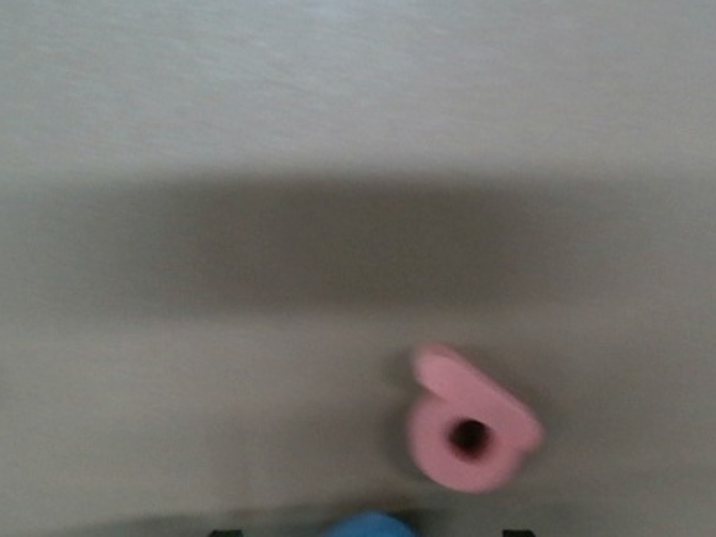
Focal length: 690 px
Relative to the camera, the pinkish-red looped letter at (466, 432) sits at a depth of 15.8 cm.
Relative to the camera, the spot at (74, 373) sits at a depth of 15.3 cm.
Relative to the camera, the spot at (318, 470) sits at a depth of 15.9 cm.
Relative to the camera, the spot at (309, 250) sits at a depth of 14.8 cm.
Relative to the camera, the spot at (554, 248) sits at a depth of 14.9 cm.
Relative to the camera, the spot at (675, 413) sits at a depth of 15.9 cm.
The depth of the spot at (252, 511) is 16.1 cm.
distance from the pinkish-red looped letter at (466, 432) to the spot at (252, 511) is roughly 5.3 cm
